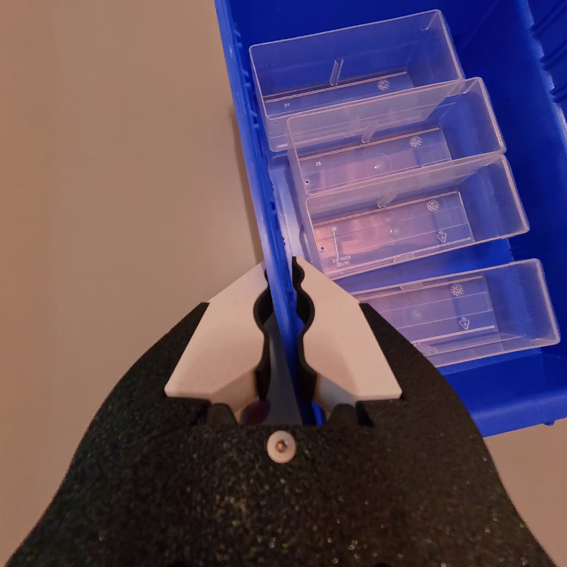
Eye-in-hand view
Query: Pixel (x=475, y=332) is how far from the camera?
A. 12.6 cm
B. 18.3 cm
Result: B
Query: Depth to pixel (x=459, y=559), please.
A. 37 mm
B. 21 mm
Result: A
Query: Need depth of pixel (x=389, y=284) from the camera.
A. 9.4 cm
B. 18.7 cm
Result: B
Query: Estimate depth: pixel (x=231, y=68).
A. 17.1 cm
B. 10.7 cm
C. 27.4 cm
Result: B
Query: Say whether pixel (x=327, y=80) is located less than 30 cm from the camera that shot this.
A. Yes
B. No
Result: A
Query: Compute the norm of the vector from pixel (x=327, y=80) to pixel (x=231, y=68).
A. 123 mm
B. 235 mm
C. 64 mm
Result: A
